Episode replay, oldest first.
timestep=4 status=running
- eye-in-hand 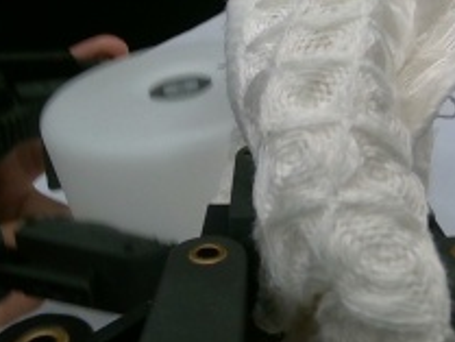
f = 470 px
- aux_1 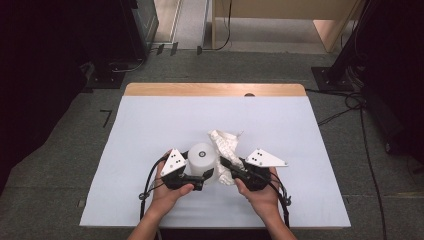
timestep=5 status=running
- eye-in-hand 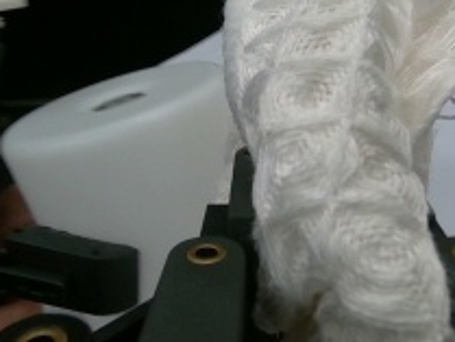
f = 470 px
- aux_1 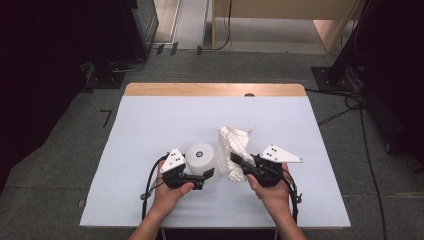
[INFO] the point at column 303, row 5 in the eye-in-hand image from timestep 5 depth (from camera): 8.0 cm.
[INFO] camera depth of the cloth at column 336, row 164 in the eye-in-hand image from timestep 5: 6.8 cm.
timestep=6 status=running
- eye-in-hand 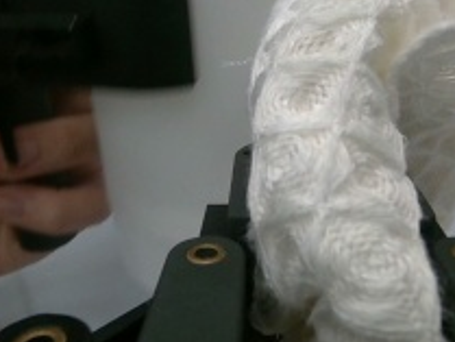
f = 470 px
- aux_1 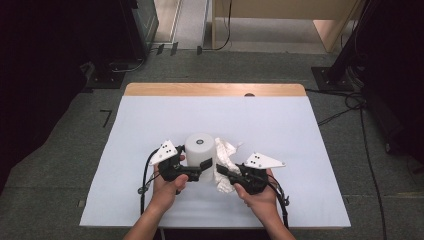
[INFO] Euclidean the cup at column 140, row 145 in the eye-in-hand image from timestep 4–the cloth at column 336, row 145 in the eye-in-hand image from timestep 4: 6.5 cm.
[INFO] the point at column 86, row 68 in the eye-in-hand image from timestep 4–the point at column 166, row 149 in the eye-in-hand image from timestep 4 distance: 10.8 cm.
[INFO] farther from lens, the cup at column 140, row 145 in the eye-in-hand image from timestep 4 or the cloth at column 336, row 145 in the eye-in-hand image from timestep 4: The cup.
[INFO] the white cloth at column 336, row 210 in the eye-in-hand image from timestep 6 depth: 6.7 cm.
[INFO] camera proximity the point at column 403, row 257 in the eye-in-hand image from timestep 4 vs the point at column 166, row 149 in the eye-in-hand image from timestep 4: The point at column 403, row 257 in the eye-in-hand image from timestep 4.
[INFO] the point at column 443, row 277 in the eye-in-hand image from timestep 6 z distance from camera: 7.0 cm.
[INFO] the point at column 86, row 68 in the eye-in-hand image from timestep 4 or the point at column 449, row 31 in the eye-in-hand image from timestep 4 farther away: The point at column 86, row 68 in the eye-in-hand image from timestep 4.
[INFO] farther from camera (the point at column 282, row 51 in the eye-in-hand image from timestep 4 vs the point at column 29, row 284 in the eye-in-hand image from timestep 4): The point at column 29, row 284 in the eye-in-hand image from timestep 4.
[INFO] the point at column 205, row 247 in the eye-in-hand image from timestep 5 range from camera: 7.9 cm.
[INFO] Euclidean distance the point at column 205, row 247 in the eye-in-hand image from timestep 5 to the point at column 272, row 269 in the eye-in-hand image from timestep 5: 1.2 cm.
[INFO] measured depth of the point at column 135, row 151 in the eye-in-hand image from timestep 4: 12.0 cm.
